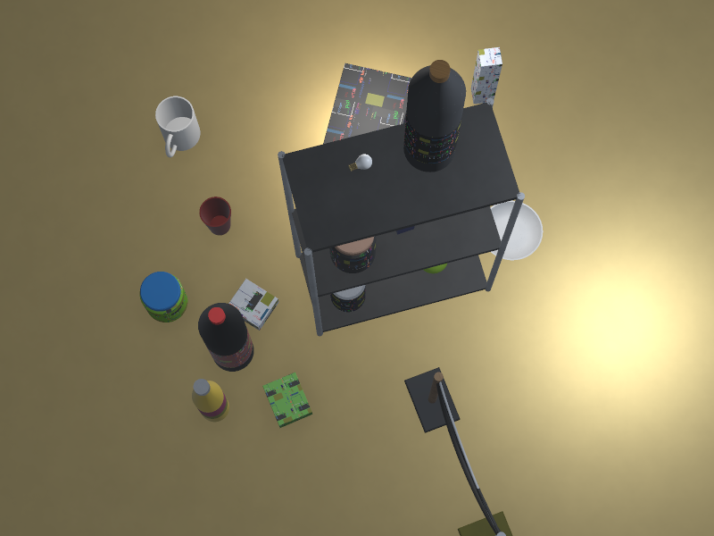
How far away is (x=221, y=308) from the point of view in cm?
240.6

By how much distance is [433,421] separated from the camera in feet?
8.54

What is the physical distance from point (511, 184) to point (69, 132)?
112.5 centimetres

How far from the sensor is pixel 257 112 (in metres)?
2.81

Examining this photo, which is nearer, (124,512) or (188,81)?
(124,512)

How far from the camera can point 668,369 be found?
2.65 m

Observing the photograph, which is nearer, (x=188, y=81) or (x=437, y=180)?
(x=437, y=180)

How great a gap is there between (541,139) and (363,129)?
1.293ft

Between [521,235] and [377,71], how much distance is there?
47.2cm

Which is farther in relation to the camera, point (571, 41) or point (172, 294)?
point (571, 41)

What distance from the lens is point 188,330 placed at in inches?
105.30

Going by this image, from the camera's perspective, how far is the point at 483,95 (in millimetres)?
2771

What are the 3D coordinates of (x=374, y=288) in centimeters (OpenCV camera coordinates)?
(3.7, 4.2, 268.6)

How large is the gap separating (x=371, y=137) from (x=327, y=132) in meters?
0.58

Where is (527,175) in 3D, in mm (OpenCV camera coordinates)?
(371, -201, 2767)

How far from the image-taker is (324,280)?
2.39m

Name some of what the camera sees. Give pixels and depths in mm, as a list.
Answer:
- bottle (434, 116): 1917 mm
- cup (216, 214): 2735 mm

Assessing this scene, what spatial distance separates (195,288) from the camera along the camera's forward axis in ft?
8.86
